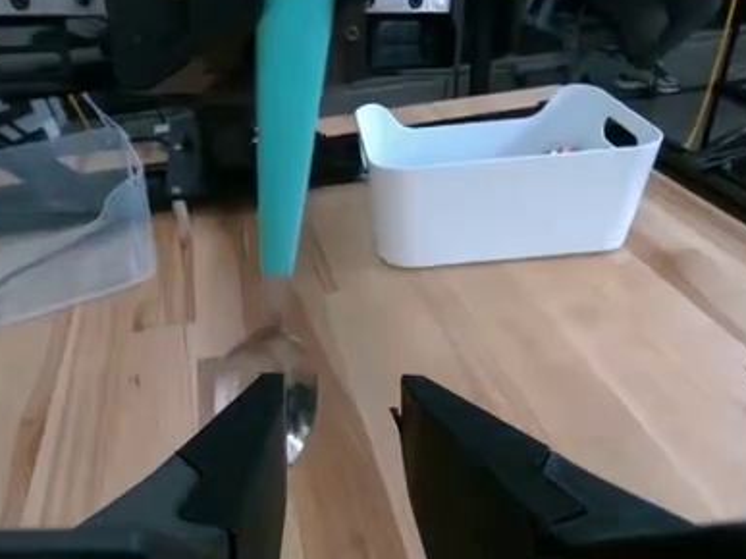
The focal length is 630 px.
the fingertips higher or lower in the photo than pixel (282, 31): lower
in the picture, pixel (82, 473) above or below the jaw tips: below
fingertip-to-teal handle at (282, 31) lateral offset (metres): left: 0.013
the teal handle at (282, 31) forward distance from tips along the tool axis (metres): 0.067
